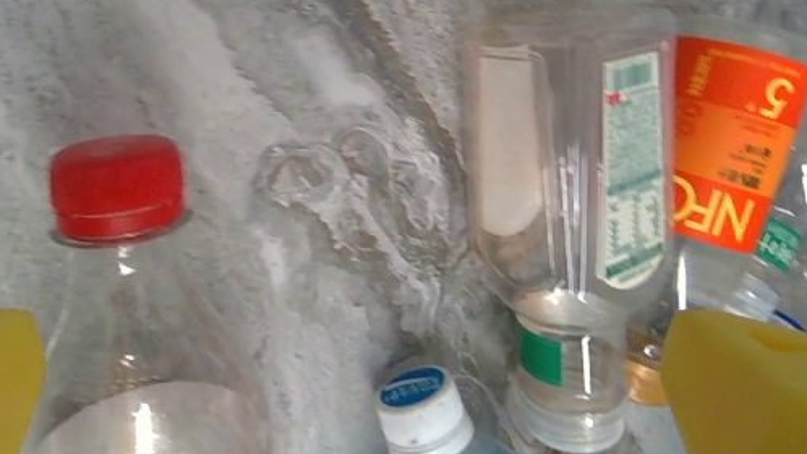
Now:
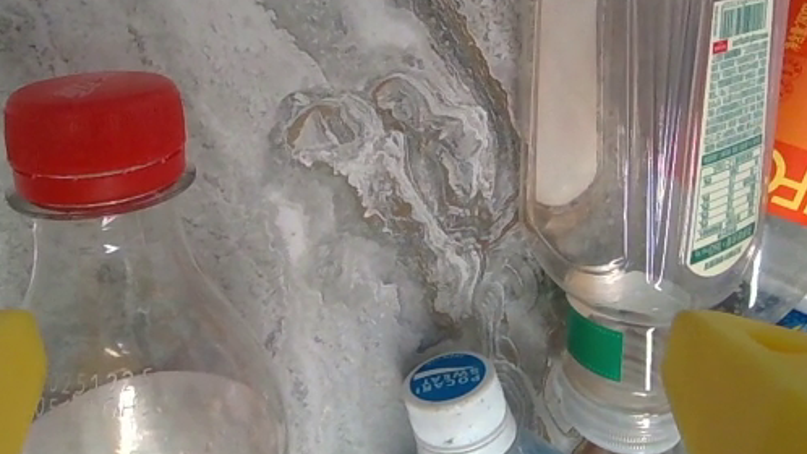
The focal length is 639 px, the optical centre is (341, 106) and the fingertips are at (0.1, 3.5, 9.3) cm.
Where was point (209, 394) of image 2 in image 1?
[207, 400]
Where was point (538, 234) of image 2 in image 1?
[488, 260]
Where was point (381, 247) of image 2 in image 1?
[350, 274]
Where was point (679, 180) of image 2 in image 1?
[592, 209]
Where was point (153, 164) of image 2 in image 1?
[160, 206]
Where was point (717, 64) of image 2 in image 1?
[612, 112]
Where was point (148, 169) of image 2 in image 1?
[156, 209]
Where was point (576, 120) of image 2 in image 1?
[517, 162]
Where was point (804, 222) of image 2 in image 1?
[715, 242]
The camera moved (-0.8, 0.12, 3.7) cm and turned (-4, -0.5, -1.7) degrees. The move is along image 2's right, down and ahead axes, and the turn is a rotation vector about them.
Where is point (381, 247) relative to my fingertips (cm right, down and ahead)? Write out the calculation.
Match in image 1: (350, 274)
Lens distortion: small
With the camera's turn undone = (350, 274) rotated by (4, 0.5, 1.7) degrees = (351, 227)
Disparity in x = 351 - 381 = -30 px
Pixels from centre = 351 - 341 = 10 px
Depth = (focal length · move right - pixels from centre · move ahead) / disparity = (639 · (-0.8) - 10 · 3.7) / (-30) = (-511.2 - 37) / (-30) = -548.2 / (-30) = 18.3 cm
Right of the camera = (x - centre x) · depth / focal length = (381 - 341) · 18.3 / 639 = 1.1 cm
Down from the camera = (y - centre y) · depth / focal length = (247 - 106) · 18.3 / 639 = 4.0 cm
From the fingertips = (right, down, depth) - fingertips = (1.1, 4.0, 18.3) - (0.1, 3.5, 9.3) = (1.0, 0.5, 9.0) cm
Would the fingertips close on that exact spot? no
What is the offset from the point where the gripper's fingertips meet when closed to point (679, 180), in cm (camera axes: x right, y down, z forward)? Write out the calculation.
Match in image 1: (592, 209)
Lens distortion: small
With the camera's turn undone = (592, 209) rotated by (4, 0.5, 1.7) degrees = (594, 171)
Disparity in x = 594 - 679 = -85 px
Pixels from centre = 594 - 341 = 253 px
Depth = (focal length · move right - pixels from centre · move ahead) / disparity = (639 · (-0.8) - 253 · 3.7) / (-85) = (-511.2 - 936.1) / (-85) = -1447.3 / (-85) = 17.0 cm
Right of the camera = (x - centre x) · depth / focal length = (679 - 341) · 17.0 / 639 = 9.0 cm
Down from the camera = (y - centre y) · depth / focal length = (180 - 106) · 17.0 / 639 = 2.0 cm
From the fingertips = (right, down, depth) - fingertips = (9.0, 2.0, 17.0) - (0.1, 3.5, 9.3) = (8.9, -1.5, 7.7) cm
Would the fingertips close on that exact spot? no
